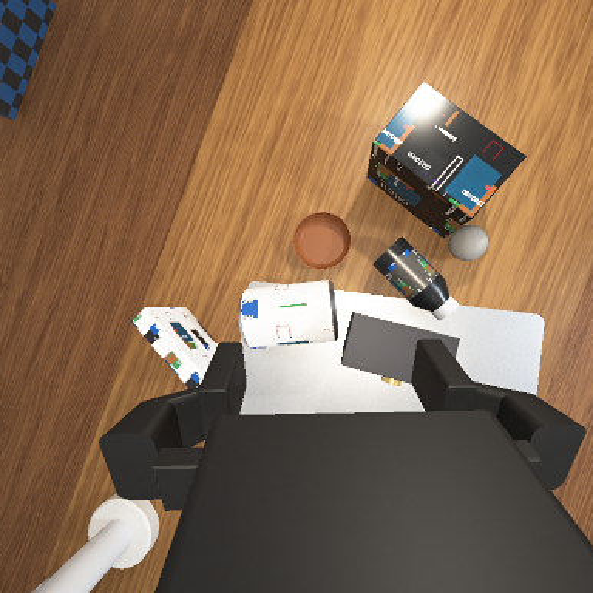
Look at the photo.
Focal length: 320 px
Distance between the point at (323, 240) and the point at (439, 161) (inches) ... 6.4
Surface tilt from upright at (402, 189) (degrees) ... 0
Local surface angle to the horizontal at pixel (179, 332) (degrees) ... 90
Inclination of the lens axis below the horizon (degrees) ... 81
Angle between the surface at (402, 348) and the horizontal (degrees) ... 0
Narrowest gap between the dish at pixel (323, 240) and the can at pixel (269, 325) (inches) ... 0.7
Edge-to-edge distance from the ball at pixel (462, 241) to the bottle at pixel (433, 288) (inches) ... 1.2
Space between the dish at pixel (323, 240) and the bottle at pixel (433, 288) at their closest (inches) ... 1.3
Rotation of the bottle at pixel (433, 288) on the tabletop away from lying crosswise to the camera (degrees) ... 47
